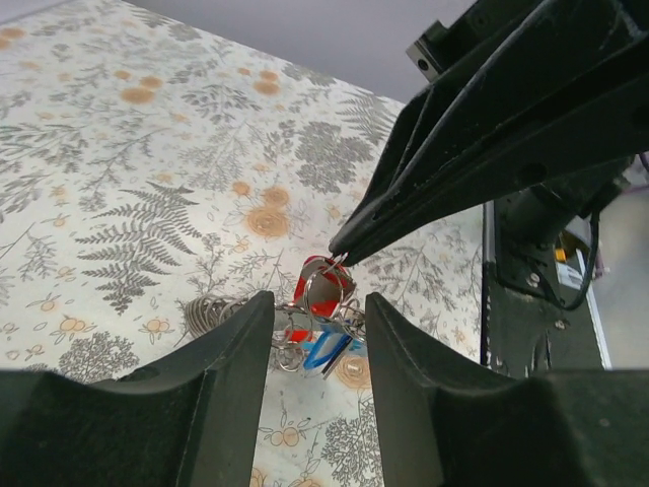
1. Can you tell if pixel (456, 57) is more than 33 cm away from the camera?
No.
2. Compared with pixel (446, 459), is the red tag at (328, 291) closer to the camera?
No.
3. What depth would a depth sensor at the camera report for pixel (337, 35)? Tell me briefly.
From where the picture was taken, pixel (337, 35) is about 67.1 cm away.
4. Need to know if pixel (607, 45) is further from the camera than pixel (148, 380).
Yes.
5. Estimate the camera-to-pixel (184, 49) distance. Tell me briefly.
Measured from the camera, pixel (184, 49) is 61.0 cm away.
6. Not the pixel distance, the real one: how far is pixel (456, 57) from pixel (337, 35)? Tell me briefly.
The distance of pixel (456, 57) from pixel (337, 35) is about 57.9 cm.
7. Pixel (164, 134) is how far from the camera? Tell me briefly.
From where the picture was taken, pixel (164, 134) is about 46.2 cm away.
